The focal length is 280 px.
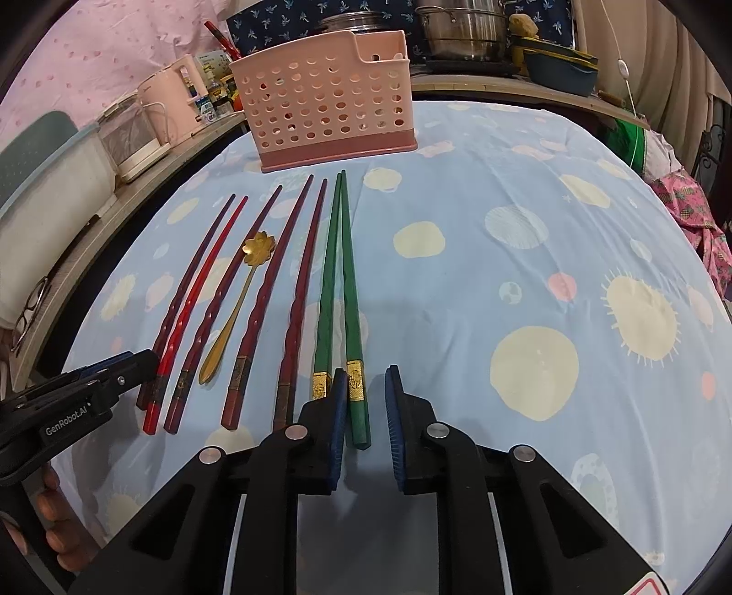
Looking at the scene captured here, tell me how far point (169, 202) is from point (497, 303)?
1.474 feet

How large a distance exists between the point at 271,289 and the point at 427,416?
0.128 meters

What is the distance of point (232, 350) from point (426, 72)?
2.886 feet

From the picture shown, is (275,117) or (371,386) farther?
(275,117)

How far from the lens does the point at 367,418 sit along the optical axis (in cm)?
11.5

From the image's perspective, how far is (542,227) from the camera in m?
0.165

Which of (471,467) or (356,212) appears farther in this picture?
(356,212)

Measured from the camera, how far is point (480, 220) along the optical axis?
0.588 ft

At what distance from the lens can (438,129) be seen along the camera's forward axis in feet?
0.979

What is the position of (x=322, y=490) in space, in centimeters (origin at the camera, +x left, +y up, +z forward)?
(1.2, -4.9, 6.4)

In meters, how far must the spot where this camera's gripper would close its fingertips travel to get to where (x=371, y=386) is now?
0.004

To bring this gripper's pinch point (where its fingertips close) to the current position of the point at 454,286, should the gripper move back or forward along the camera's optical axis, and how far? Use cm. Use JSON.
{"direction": "forward", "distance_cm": 2.1}

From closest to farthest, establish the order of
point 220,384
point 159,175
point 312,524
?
1. point 312,524
2. point 220,384
3. point 159,175

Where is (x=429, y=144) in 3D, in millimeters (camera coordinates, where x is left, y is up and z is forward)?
(-67, 179, 269)

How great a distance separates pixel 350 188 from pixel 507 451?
224 millimetres

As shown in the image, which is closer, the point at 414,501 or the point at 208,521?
the point at 208,521

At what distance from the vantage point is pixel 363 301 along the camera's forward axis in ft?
0.509

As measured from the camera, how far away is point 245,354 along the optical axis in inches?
5.61

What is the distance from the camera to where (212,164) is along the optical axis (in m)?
0.376

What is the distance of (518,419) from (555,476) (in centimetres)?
5.1

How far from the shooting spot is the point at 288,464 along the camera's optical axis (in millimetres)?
64

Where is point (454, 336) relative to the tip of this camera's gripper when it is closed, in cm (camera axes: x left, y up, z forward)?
(-4.1, 2.3, 0.3)

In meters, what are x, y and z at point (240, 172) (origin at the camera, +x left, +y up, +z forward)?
(0.166, 0.177, 0.313)

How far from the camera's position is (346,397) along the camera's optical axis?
106 mm

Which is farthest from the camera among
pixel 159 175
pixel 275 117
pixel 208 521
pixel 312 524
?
pixel 159 175

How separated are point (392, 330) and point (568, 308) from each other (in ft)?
0.327

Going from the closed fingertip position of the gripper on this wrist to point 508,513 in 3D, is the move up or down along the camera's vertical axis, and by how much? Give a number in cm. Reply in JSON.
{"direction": "down", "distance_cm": 1.8}
